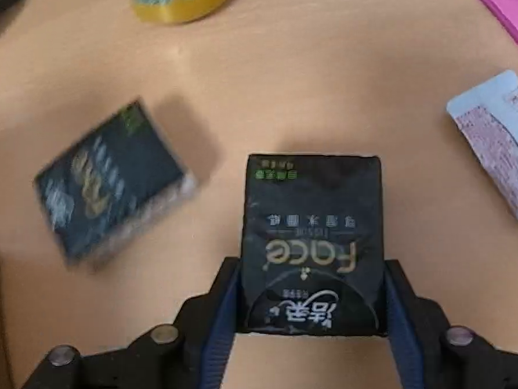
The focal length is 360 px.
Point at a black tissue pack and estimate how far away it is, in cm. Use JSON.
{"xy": [313, 212], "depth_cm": 10.9}
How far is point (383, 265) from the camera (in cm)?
10.4
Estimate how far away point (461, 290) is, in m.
0.132
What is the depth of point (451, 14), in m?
0.197
